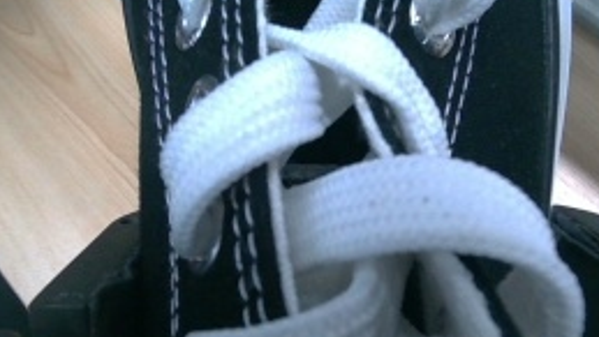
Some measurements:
| line length the spot at pixel column 371, row 40 to the spot at pixel column 375, row 128 (cm) | 1 |
| the sneaker seen at column 338, row 215 depth value (cm) | 6 |
| spatial distance the spot at pixel column 549, row 81 to the sneaker seen at column 338, row 215 (cm) | 4 |
| the spot at pixel column 415, row 77 distance from the spot at pixel column 132, row 116 (cm) | 25 |
| farthest of the spot at pixel column 17, row 1 and the spot at pixel column 579, row 58 | spot at pixel column 17, row 1 |
| far object the spot at pixel column 132, row 116 vs the spot at pixel column 371, row 40 | spot at pixel column 132, row 116 |
| the spot at pixel column 375, row 128 distance to camera (cm) | 6 |
